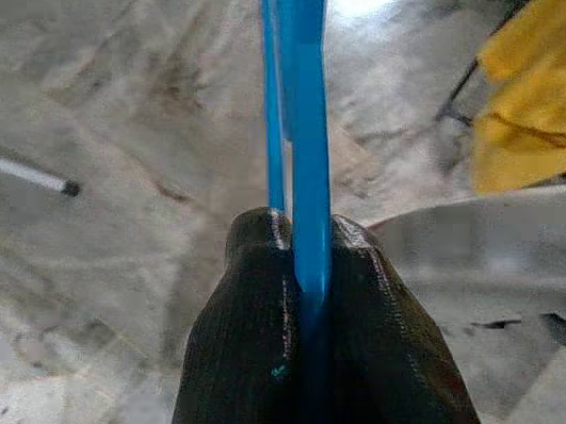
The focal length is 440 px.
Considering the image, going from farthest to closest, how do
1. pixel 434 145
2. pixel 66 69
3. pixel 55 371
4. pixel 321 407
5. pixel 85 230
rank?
pixel 434 145 > pixel 66 69 > pixel 85 230 > pixel 55 371 > pixel 321 407

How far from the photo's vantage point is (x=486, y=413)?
84.1 centimetres

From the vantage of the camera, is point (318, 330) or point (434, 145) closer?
point (318, 330)

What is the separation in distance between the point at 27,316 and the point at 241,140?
57.2 cm

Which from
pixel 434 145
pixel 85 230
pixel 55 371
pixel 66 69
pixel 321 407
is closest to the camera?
pixel 321 407

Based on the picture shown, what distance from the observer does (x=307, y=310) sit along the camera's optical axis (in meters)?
0.067

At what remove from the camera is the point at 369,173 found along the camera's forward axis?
1.066 m

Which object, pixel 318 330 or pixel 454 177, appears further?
pixel 454 177

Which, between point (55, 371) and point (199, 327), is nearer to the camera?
point (199, 327)

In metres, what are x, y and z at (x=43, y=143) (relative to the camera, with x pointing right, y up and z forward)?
(-0.510, 0.146, 0.897)

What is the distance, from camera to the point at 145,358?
753 mm

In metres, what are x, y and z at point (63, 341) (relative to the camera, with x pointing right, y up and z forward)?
(-0.380, -0.224, 0.735)

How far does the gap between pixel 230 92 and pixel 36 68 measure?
0.457m

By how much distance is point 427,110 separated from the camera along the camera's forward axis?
1239mm

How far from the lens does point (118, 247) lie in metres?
0.831

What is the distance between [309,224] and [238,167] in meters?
0.921

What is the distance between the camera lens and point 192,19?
3.921 feet

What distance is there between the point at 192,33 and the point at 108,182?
52.3 cm

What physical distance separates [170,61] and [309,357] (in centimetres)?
114.7

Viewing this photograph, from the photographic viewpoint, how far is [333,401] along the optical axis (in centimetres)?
6.2

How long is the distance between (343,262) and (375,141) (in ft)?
3.616

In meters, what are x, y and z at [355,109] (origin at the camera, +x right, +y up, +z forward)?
(0.195, 0.278, 1.171)

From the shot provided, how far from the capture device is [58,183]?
830 mm
